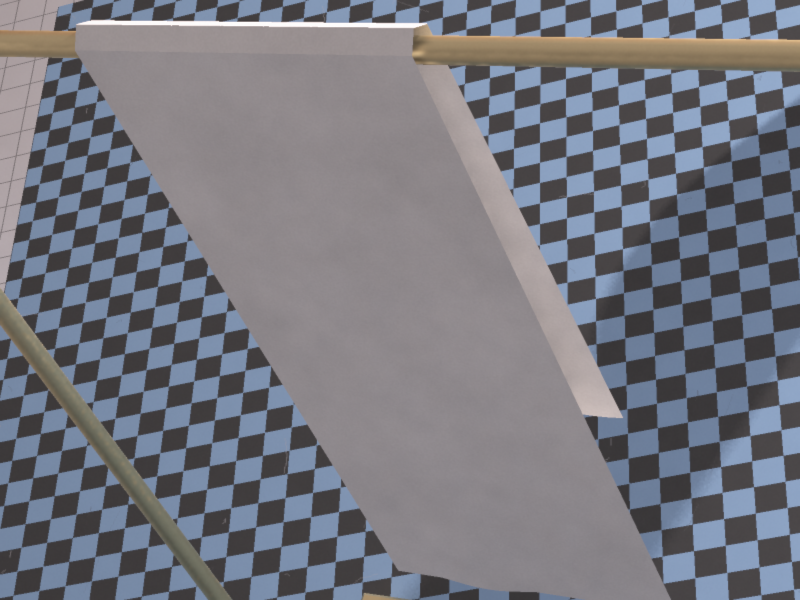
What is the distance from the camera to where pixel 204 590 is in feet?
3.28

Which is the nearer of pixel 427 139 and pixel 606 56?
pixel 606 56

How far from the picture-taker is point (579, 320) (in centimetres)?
122.3

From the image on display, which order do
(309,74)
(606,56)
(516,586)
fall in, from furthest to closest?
(516,586)
(309,74)
(606,56)

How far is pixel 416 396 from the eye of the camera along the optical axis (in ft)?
2.63

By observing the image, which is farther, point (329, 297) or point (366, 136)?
point (329, 297)

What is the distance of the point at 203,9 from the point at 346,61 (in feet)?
2.73

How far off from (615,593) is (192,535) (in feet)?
1.34

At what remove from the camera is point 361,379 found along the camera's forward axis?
0.80m

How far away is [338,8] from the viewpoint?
4.743ft

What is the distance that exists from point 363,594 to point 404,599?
0.02 meters

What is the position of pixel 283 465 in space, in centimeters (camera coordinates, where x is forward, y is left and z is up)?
(123.2, 5.9, -8.4)

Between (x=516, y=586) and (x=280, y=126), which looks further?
(x=516, y=586)

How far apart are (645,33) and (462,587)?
0.36 m

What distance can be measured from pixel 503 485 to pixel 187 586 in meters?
0.41

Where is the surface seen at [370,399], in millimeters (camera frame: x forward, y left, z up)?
(812, 10, -33)

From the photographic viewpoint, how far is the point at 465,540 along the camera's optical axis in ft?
2.84

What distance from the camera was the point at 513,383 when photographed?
2.534 ft

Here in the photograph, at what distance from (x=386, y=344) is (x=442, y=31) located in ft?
2.10

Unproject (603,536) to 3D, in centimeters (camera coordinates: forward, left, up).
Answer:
(82.8, -6.9, -8.0)

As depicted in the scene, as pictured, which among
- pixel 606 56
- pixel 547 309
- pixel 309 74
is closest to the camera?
pixel 606 56

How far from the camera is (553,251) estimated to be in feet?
4.13

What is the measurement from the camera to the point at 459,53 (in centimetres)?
65.6
